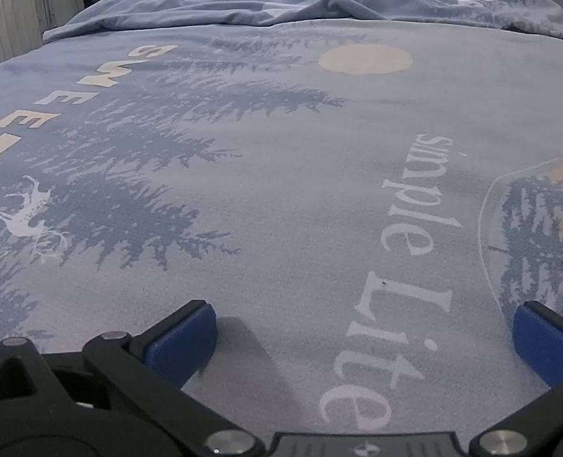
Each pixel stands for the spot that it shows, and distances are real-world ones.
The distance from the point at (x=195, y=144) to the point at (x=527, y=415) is 23.4 cm.
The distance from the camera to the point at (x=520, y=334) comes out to 12.4 cm.
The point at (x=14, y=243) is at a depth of 19.9 cm.
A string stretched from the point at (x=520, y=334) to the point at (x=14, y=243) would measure 21.7 cm.
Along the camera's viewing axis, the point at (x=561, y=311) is 13.7 cm out.
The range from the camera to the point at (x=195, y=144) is 26.3 cm.
